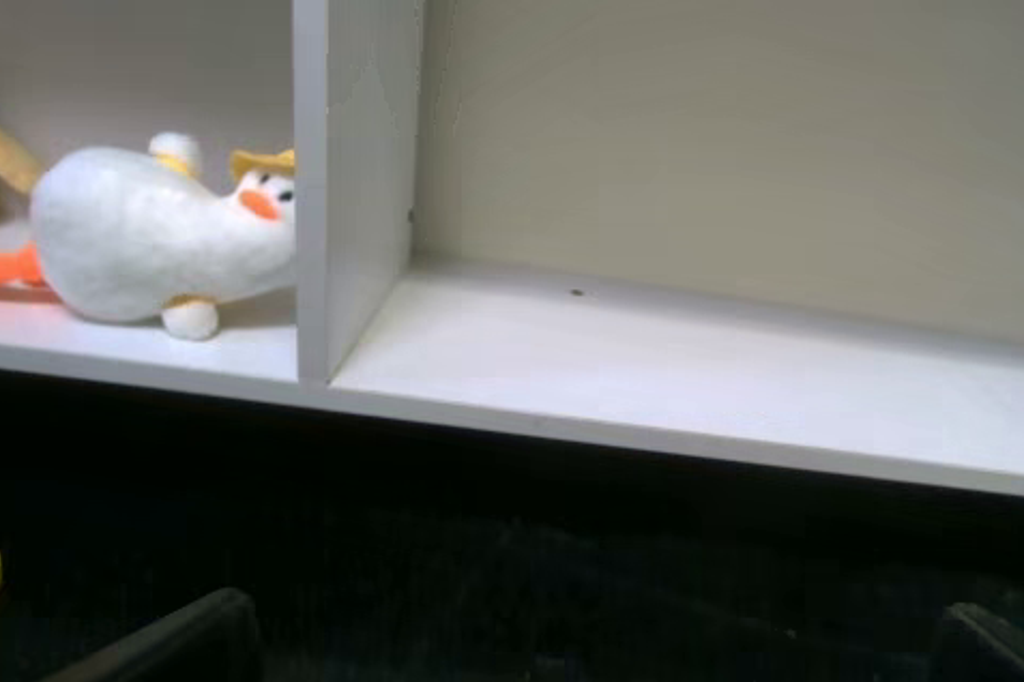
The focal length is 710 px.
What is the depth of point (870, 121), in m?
0.441
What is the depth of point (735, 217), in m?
0.467
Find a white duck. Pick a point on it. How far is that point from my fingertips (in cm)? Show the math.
Where the fingertips would meet: at (597, 608), depth ≈ 9.9 cm
White duck: at (149, 232), depth ≈ 29.0 cm
Ahead = object depth - fingertip depth = 29.0 - 9.9 = 19.1 cm
Right of the fingertips ≈ -18.6 cm
Down from the fingertips ≈ -9.7 cm
Straight-line distance = √(ahead² + right² + down²) = √(19.1² + (-18.6)² + (-9.7)²) = 28.4 cm
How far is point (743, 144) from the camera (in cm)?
44.5
